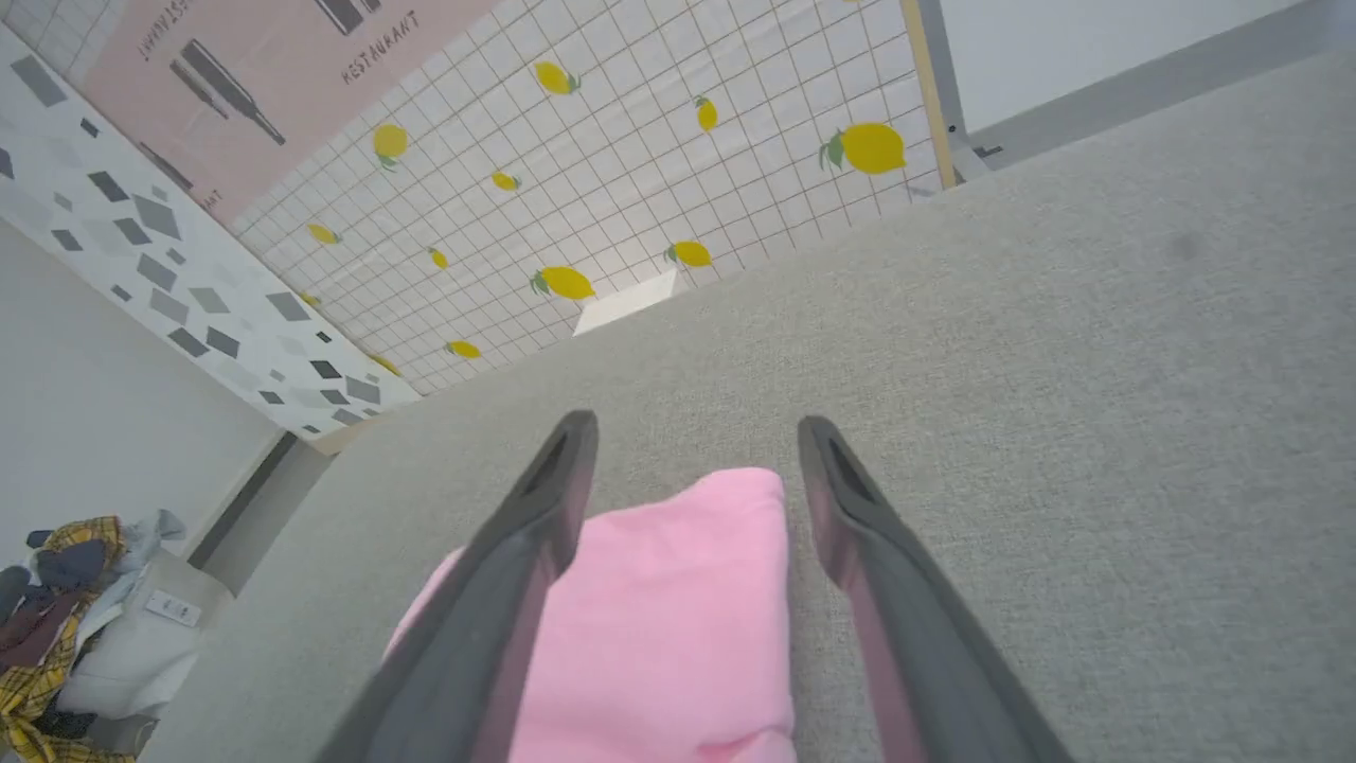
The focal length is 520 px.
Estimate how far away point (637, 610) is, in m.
0.184
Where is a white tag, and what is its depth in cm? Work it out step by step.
Position in the image: (172, 607)
Opposite edges: (150, 598), (197, 619)
Apparent span = √((197 - 150)² + (619 - 598)²) = 51 px
Physical span ≈ 10.8 cm
Distance = focal length × physical span / apparent span = 520 × 10.8 / 51 = 110.1 cm
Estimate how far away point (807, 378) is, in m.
0.275
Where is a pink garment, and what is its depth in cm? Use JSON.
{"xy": [661, 653], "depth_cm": 17.1}
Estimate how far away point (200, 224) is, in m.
1.026
